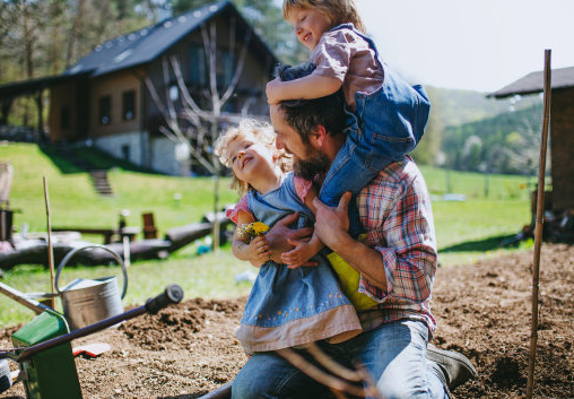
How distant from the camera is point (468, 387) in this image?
2.36 m

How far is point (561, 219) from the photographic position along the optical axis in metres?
9.02

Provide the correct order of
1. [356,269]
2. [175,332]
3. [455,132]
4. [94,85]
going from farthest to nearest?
[455,132]
[94,85]
[175,332]
[356,269]

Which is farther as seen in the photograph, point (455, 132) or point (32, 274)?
point (455, 132)

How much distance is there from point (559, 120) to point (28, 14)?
31.4 metres

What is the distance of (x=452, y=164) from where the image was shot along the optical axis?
51958 mm

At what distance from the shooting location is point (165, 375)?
9.08ft

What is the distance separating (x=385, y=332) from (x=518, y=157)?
3388 cm

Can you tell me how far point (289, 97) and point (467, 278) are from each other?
3.63 metres

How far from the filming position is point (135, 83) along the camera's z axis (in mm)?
22218

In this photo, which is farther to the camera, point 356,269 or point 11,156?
point 11,156

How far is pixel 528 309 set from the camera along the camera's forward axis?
3.55 metres

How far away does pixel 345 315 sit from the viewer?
2.01m

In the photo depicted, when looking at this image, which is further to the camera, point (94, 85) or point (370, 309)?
point (94, 85)

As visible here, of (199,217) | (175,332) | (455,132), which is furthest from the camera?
(455,132)

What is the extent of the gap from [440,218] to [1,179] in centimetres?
1205

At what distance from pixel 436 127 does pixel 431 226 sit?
51.5 m

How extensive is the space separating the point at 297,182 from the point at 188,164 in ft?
63.3

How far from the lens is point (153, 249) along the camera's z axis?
8.38 meters

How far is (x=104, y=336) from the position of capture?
11.3 feet

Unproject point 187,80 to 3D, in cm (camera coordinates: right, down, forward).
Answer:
(-480, -570, 2223)

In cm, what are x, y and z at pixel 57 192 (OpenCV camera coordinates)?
(-798, -24, 1608)

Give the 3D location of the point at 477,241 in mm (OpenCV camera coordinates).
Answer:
(3892, 852, 9654)
